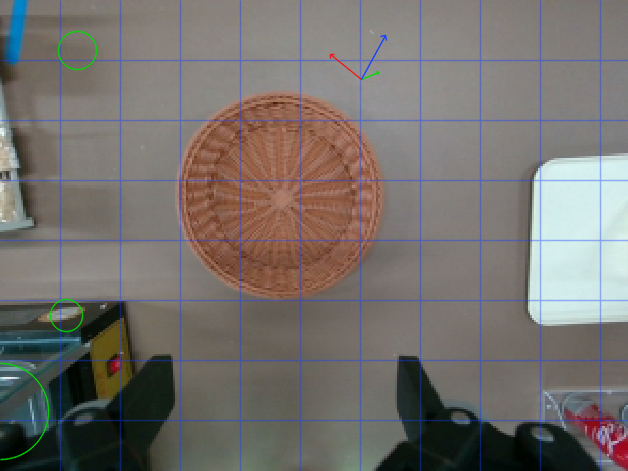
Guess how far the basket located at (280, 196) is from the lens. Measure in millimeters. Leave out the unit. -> 577
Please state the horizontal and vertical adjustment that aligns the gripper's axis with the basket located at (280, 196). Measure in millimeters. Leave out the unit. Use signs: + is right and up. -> -41, 49
